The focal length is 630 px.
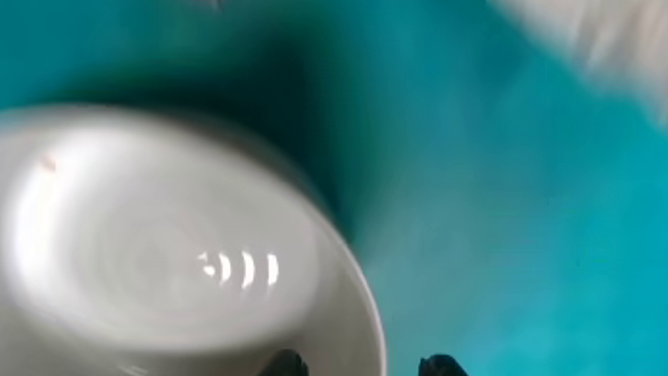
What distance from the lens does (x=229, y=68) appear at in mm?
160

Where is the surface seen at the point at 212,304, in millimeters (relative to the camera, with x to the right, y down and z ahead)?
(-35, 33, 182)

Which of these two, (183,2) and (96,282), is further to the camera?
(96,282)

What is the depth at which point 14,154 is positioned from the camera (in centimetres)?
15.9

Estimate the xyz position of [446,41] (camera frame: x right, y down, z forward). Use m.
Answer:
(0.028, -0.037, 0.155)

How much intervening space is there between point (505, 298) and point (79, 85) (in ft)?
0.436

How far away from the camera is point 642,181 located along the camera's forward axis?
16.7 cm

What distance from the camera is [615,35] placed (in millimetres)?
99

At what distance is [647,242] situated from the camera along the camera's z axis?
0.573 feet

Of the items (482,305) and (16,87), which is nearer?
(16,87)

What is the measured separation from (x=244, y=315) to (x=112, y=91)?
7.2 centimetres

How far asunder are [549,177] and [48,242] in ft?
0.455

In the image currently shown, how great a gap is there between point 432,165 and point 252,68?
5.4cm

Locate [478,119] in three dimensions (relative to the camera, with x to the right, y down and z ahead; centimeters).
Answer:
(3.8, -1.8, 16.2)

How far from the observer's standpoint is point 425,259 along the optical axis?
180 millimetres

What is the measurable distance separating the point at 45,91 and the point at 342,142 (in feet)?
0.260

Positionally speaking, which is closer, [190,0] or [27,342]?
[190,0]

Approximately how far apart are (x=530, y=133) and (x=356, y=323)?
2.67 inches

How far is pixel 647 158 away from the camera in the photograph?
0.164 m

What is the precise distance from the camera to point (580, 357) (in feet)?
0.630

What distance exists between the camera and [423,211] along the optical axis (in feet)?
0.571
